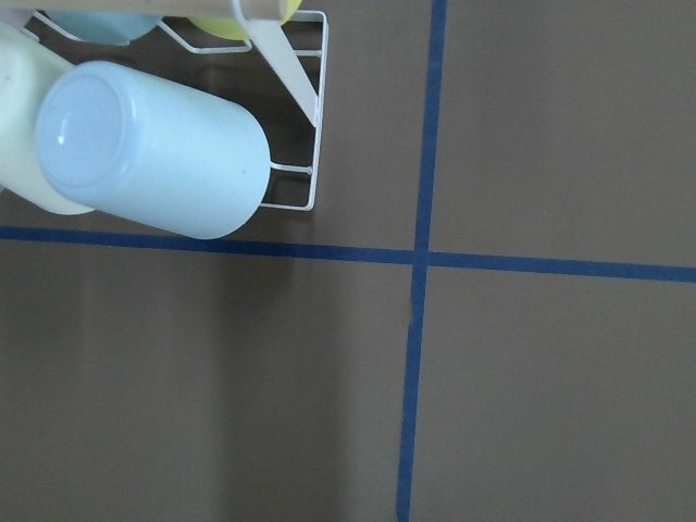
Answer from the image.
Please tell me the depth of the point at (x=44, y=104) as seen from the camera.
About 200 mm
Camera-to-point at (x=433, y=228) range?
About 341 mm
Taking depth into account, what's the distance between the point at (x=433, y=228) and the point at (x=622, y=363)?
About 154 mm
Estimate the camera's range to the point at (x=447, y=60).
About 336 mm
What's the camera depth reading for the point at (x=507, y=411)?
About 341 mm
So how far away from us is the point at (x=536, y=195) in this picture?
About 334 mm
